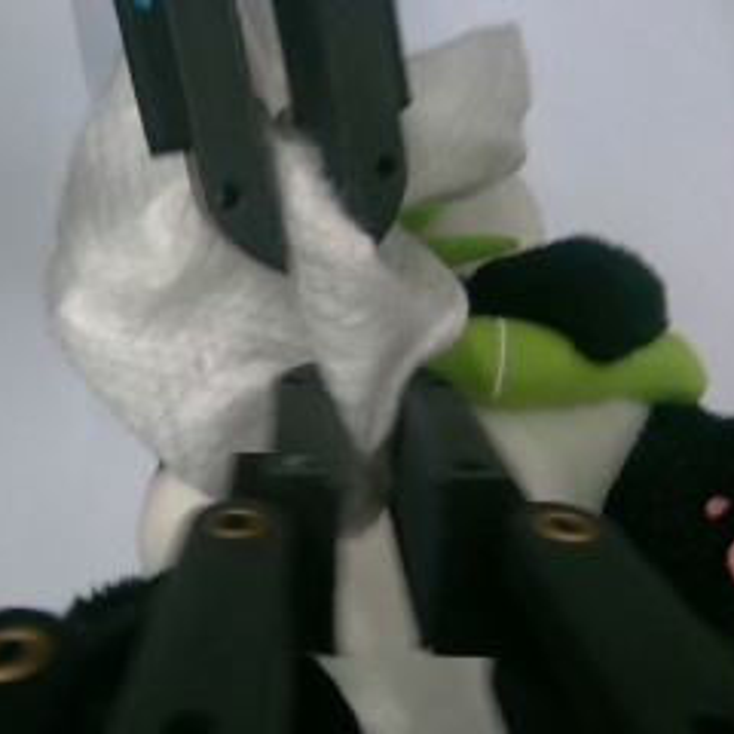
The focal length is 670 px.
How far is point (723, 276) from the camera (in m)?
0.269
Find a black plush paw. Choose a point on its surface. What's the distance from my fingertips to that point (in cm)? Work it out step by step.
Where the fingertips would meet: at (345, 406), depth: about 11.2 cm
Black plush paw: at (579, 285), depth: about 14.3 cm
Forward = object depth - fingertip depth = 14.3 - 11.2 = 3.1 cm
Right of the fingertips: about 5.3 cm
Down from the fingertips: about -2.4 cm
Straight-line distance = sqrt(forward^2 + right^2 + down^2) = sqrt(3.1^2 + 5.3^2 + (-2.4)^2) = 6.6 cm
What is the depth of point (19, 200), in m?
0.319
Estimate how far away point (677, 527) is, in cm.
10.6
